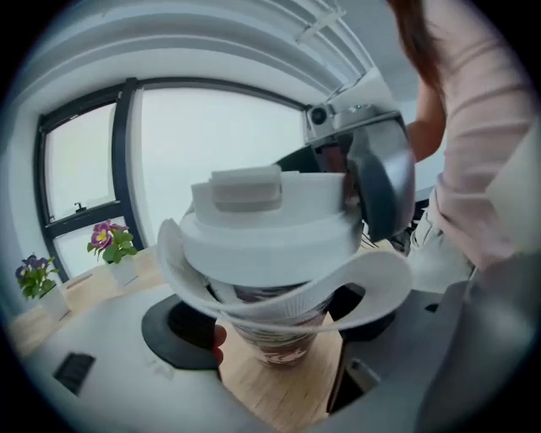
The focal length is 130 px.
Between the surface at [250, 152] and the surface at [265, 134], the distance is 23.7cm.
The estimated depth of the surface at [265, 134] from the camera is 104.3cm.
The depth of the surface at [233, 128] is 88.7cm.
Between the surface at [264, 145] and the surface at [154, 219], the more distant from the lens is the surface at [264, 145].
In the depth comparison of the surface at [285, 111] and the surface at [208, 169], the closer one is the surface at [208, 169].
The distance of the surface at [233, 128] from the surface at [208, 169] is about 39.7cm.
